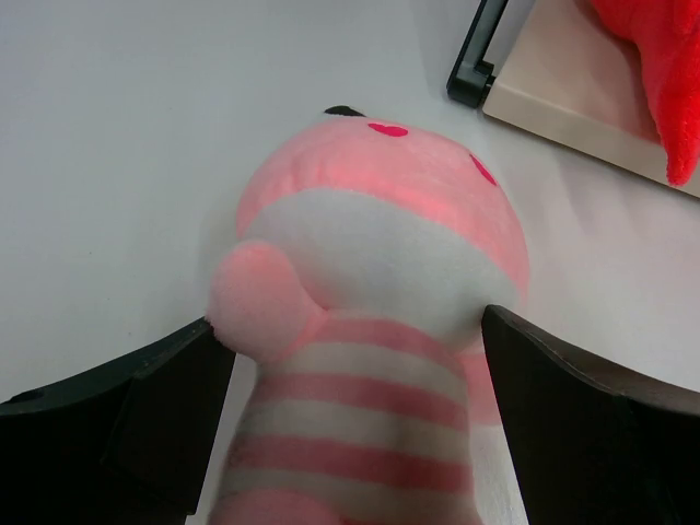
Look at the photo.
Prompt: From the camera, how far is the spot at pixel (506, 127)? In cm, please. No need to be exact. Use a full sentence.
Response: The range from the camera to the spot at pixel (506, 127) is 26 cm.

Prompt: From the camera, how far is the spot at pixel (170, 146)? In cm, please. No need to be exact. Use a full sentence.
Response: The range from the camera to the spot at pixel (170, 146) is 25 cm.

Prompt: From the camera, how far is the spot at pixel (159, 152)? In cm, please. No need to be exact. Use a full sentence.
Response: The range from the camera to the spot at pixel (159, 152) is 24 cm.

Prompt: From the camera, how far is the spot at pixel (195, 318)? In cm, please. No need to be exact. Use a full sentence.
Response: The range from the camera to the spot at pixel (195, 318) is 20 cm.

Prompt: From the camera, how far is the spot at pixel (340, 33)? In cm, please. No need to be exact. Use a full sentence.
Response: The range from the camera to the spot at pixel (340, 33) is 30 cm.

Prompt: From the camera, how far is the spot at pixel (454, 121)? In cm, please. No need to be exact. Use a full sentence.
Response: The range from the camera to the spot at pixel (454, 121) is 27 cm.

